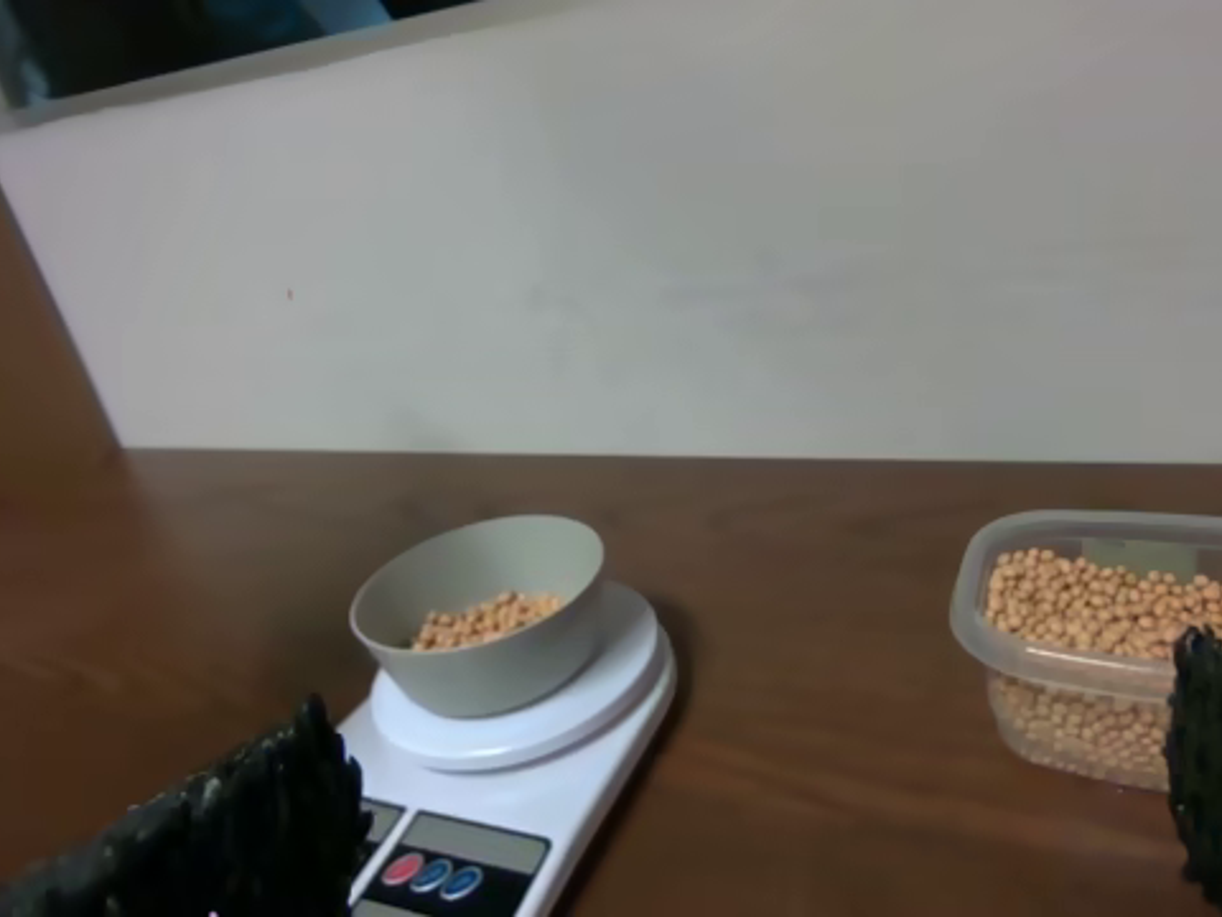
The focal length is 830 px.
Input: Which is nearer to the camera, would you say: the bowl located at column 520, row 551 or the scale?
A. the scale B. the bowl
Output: A.
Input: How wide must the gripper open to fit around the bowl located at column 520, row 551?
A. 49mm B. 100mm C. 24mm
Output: B.
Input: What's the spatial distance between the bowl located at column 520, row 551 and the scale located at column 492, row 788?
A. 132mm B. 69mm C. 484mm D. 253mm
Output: A.
